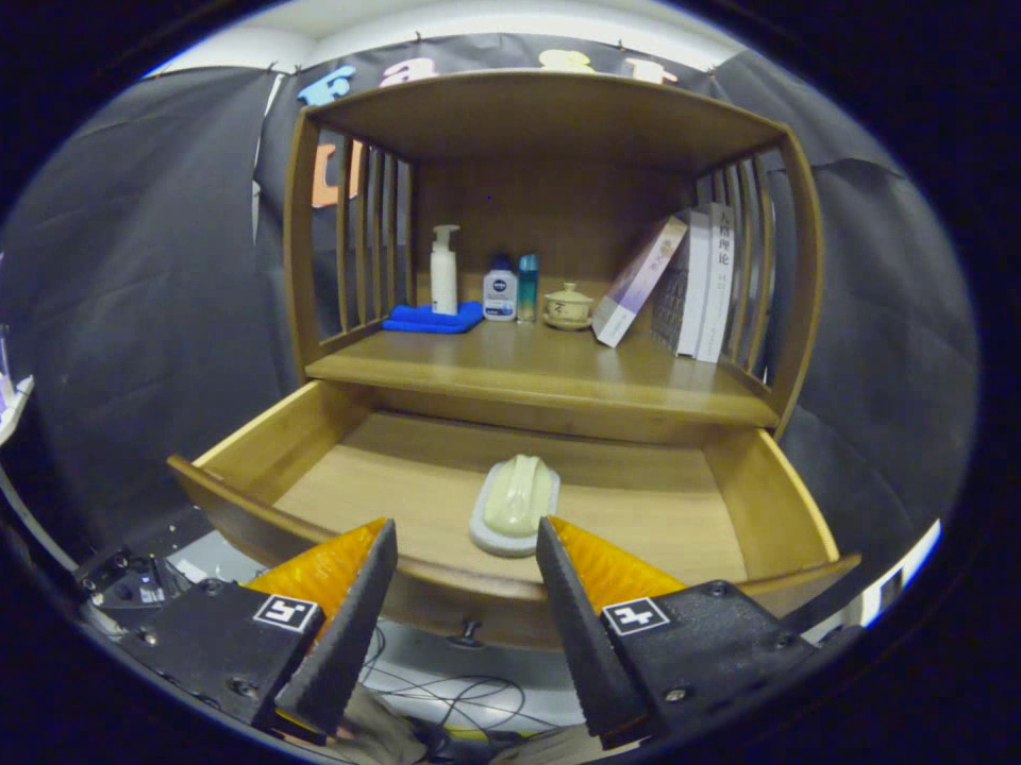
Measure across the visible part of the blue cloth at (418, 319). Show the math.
Actual span ≈ 16.2 cm
Edge pixels: (384, 321), (481, 316)
Span in pixels = √((481 - 384)² + (321 - 316)²) = 97 px
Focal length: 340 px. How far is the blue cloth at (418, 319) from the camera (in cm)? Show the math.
Depth = focal length · actual span / span in pixels = 340 · 16.2 / 97 = 56.8 cm
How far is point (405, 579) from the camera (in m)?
0.14
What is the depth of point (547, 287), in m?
0.59
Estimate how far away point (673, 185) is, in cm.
41.7
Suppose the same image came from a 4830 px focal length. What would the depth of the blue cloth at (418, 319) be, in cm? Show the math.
Depth = focal length · actual span / span in pixels = 4830 · 16.2 / 97 = 806.7 cm
